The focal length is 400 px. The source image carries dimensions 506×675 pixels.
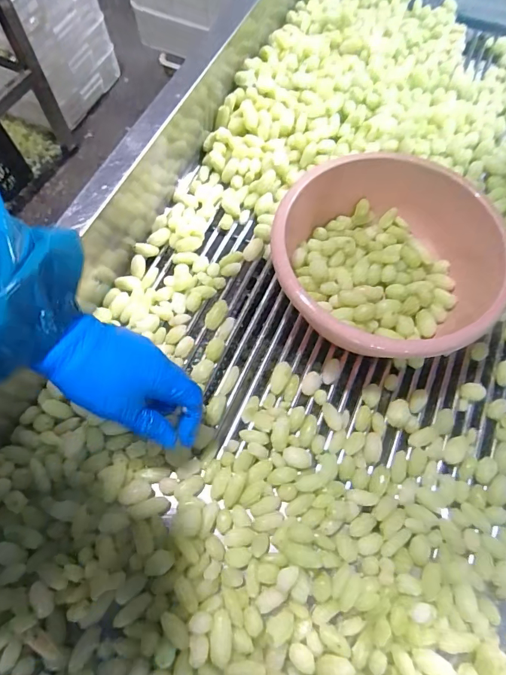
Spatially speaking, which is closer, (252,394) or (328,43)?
(252,394)

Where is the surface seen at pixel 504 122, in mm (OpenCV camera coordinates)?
(352, -300, 578)

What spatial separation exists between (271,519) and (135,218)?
0.38 metres

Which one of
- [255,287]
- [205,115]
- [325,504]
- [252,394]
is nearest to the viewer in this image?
[325,504]

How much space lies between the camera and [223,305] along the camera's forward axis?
0.47 m

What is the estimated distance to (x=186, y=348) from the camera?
448mm

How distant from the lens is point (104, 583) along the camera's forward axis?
1.112 ft

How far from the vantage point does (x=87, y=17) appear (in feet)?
4.54

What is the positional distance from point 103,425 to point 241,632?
222 millimetres

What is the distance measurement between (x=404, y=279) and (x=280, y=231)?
0.16 meters

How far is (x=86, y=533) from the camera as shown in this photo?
354 millimetres

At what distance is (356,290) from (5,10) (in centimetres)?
138.8

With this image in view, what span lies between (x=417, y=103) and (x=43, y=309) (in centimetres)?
56.3

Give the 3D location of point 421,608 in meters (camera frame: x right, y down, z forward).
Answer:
(0.143, 0.230, 0.334)

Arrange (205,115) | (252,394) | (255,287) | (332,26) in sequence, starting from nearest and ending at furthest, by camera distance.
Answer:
(252,394), (255,287), (205,115), (332,26)

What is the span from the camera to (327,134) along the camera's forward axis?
53.3 cm

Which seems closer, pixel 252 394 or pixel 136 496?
pixel 136 496

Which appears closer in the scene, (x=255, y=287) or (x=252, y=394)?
(x=252, y=394)

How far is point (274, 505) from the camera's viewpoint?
0.38 metres

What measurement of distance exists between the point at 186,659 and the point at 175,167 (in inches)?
21.40

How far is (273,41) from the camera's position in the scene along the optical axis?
60.0 cm

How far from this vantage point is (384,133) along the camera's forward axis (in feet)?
1.71

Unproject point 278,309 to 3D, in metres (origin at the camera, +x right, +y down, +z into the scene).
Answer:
(0.029, -0.032, 0.465)
